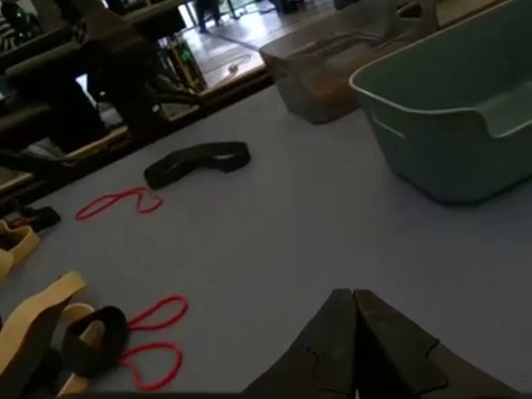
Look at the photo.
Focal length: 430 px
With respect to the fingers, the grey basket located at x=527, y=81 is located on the right.
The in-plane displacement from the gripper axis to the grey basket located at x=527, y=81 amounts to 184 mm right and 52 mm up.
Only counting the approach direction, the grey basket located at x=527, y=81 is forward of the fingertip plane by 321 mm.
